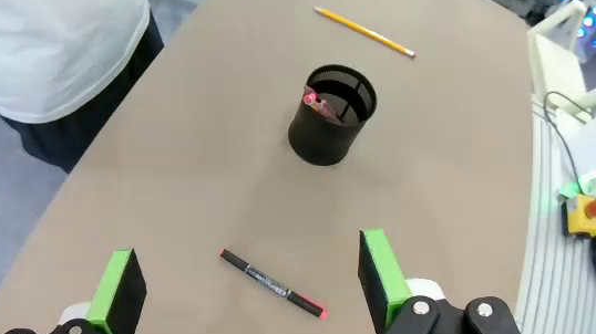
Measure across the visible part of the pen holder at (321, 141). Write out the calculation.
True span ≈ 12.5 cm
Edges: (300, 157), (356, 72)
Span in the image = sqrt((356 - 300)^2 + (157 - 72)^2) = 102 px
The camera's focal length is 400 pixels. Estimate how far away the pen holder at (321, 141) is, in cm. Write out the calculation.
Depth = focal length * true span / span in the image = 400 * 12.5 / 102 = 49.0 cm
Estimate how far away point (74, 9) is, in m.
0.513
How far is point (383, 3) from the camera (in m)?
0.663
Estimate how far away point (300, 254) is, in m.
0.444
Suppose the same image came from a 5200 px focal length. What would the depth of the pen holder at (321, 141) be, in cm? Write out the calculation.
Depth = focal length * true span / span in the image = 5200 * 12.5 / 102 = 637.3 cm
